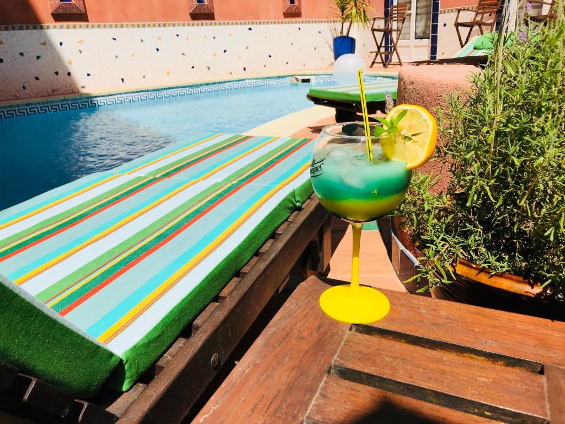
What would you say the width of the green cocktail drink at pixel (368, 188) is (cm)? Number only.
9.8
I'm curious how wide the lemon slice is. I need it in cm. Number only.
6.5
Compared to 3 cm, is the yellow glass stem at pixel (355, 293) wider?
Yes
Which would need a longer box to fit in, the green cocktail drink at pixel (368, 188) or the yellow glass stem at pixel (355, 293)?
green cocktail drink
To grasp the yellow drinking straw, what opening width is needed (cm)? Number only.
0.6
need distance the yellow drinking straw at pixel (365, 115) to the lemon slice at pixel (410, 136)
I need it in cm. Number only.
5.2
